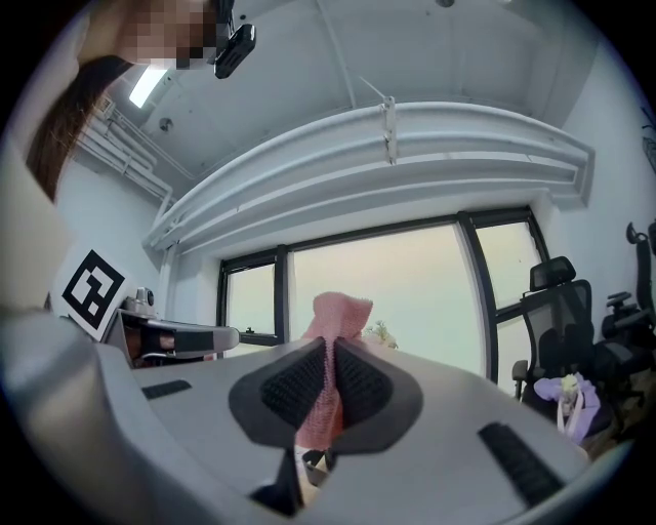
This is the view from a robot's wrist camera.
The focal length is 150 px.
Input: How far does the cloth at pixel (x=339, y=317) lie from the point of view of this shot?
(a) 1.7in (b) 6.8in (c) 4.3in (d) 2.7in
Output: (c) 4.3in
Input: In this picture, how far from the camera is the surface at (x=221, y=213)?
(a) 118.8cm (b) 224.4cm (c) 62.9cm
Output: (a) 118.8cm
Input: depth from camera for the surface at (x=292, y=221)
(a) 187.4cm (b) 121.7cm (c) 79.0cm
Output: (b) 121.7cm
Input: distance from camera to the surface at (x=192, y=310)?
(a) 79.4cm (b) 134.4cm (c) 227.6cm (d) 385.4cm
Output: (b) 134.4cm
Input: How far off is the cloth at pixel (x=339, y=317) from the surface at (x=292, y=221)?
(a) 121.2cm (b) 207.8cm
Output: (a) 121.2cm
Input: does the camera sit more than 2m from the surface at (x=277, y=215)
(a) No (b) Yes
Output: (a) No
